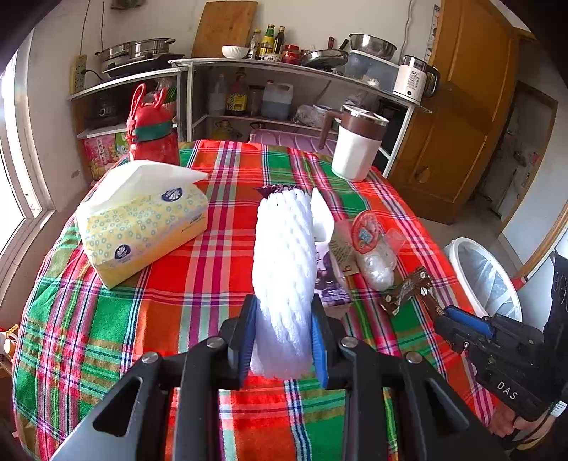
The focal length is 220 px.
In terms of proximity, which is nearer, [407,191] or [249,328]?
[249,328]

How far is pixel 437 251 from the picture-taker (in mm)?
283

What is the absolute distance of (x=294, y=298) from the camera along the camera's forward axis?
100mm

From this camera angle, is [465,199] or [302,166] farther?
[465,199]

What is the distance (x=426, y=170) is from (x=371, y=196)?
1112 mm

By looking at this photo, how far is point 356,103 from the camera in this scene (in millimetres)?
896

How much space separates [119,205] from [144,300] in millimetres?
95

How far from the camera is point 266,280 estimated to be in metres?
0.108

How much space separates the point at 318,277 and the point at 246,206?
5.75 inches

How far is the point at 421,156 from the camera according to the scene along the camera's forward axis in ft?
3.378

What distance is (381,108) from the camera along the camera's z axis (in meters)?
1.063

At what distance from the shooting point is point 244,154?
0.382 metres

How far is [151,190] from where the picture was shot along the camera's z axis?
18.3cm

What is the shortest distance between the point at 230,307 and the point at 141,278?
9.5 cm

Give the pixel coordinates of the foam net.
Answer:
[284,262]

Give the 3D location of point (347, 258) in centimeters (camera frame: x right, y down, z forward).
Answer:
(7.2, 1.6, 22.9)

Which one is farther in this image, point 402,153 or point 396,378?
point 402,153

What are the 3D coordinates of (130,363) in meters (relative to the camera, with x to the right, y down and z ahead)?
(-0.120, 0.096, 0.124)
